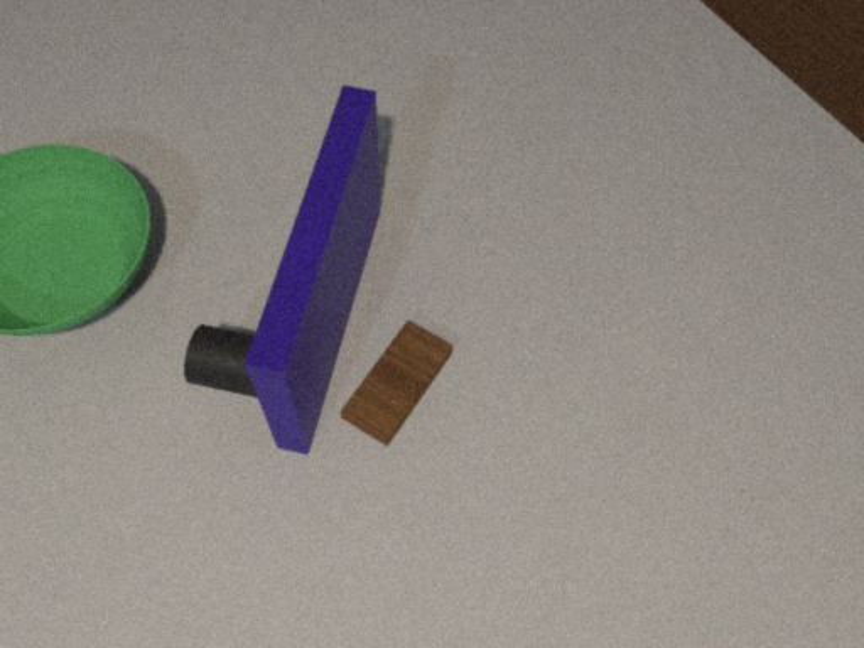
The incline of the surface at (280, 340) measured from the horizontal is 0°.
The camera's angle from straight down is 28°.
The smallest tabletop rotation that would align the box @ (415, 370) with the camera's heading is 29°.
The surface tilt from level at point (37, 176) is 59°.
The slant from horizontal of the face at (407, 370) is 0°.
